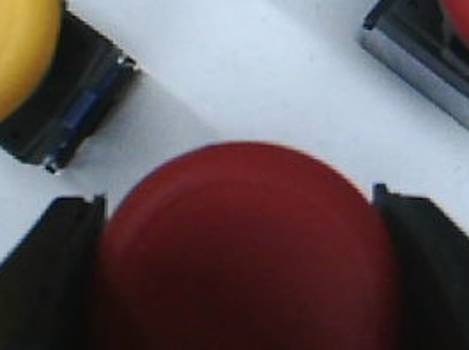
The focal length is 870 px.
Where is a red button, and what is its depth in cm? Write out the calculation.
Position in the image: (243, 315)
Edge pixels: (91, 313), (399, 313)
Apparent size = 399 - 91 = 308 px
True size ≈ 3.6 cm
Distance = focal length * true size / apparent size = 870 * 3.6 / 308 = 10.2 cm
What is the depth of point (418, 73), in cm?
18.0
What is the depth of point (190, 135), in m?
0.195
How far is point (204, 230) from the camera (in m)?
0.102
